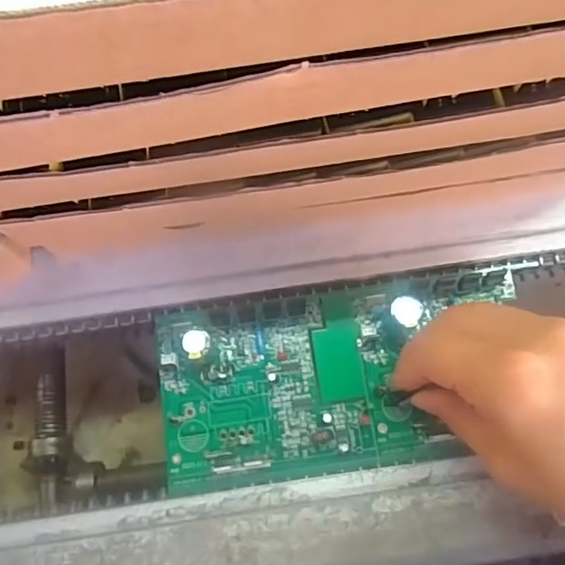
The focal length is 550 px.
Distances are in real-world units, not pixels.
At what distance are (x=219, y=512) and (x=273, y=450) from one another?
1.63 inches

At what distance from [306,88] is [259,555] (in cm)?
21.5

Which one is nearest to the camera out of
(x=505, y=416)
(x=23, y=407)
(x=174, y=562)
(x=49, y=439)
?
(x=505, y=416)

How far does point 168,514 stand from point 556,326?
20.4 cm

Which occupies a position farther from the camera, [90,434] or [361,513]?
[90,434]

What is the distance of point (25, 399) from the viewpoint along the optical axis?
0.41m

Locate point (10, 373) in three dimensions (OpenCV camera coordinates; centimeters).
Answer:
(-19.9, 6.6, 40.2)

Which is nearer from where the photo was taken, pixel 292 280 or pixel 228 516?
pixel 228 516

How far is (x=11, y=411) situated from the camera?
40.2cm

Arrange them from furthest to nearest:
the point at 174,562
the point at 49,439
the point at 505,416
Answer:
1. the point at 49,439
2. the point at 174,562
3. the point at 505,416

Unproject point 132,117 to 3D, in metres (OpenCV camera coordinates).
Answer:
(-0.050, -0.055, 0.182)

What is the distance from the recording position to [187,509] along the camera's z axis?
0.917 ft

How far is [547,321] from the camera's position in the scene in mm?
210

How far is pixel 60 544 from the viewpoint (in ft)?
0.89

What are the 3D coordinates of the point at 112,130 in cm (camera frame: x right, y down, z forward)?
(-5.8, -5.2, 18.7)

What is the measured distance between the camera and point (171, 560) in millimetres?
268

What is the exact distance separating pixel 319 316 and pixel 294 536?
115 millimetres

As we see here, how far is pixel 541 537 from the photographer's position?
0.864ft

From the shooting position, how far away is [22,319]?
31.4cm

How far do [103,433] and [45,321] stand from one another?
12.0 cm

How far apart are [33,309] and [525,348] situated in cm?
25.7

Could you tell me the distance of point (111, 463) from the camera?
39.4 cm
